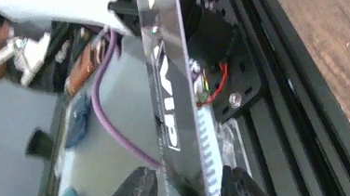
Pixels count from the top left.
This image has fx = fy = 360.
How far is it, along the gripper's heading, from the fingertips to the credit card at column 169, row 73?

1.7 cm

